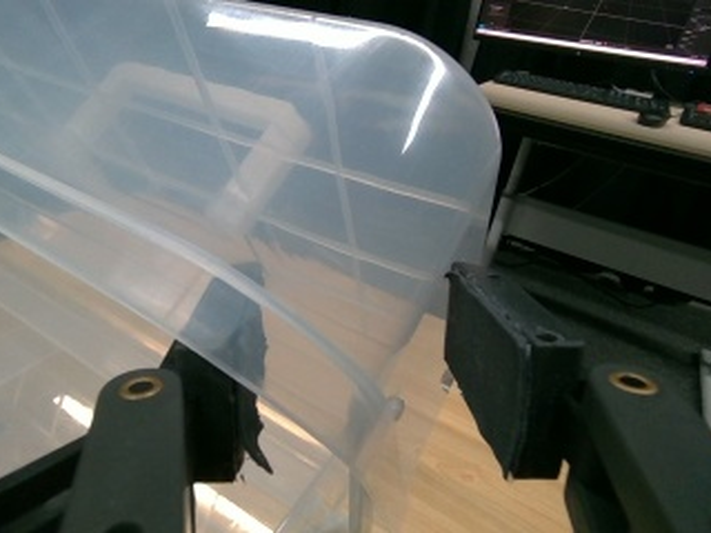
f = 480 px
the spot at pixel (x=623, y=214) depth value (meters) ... 1.88
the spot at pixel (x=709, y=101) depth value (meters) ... 1.46
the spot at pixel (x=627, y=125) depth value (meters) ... 1.15
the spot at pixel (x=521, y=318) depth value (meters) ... 0.08
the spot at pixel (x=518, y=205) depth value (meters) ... 1.72
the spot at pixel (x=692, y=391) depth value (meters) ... 1.57
